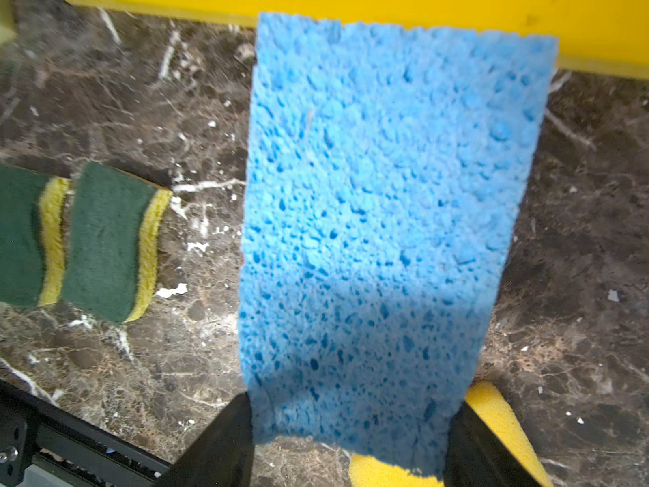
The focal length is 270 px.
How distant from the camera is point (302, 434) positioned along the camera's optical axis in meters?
0.086

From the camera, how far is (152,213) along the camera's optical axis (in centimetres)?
23.8

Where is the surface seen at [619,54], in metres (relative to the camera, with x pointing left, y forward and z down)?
(-0.176, 0.152, -0.105)

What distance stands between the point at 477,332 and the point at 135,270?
0.815 feet

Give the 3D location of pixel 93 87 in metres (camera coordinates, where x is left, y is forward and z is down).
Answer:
(0.207, 0.268, -0.131)

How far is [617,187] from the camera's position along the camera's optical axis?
0.160 metres

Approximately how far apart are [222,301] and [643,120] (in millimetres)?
315

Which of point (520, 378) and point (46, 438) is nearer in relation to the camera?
point (520, 378)

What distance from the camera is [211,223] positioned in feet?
0.774

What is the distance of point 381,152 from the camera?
7.1 cm

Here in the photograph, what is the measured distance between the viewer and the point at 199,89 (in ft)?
0.786

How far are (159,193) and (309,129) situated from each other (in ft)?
0.668

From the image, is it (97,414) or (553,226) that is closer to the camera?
(553,226)

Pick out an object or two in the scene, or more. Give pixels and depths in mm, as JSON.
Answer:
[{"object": "light-blue sponge", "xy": [379, 210], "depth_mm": 74}]

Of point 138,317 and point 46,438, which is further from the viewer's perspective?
point 46,438

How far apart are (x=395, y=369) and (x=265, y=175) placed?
6.4 cm

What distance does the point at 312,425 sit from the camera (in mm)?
86

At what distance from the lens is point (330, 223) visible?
0.253ft
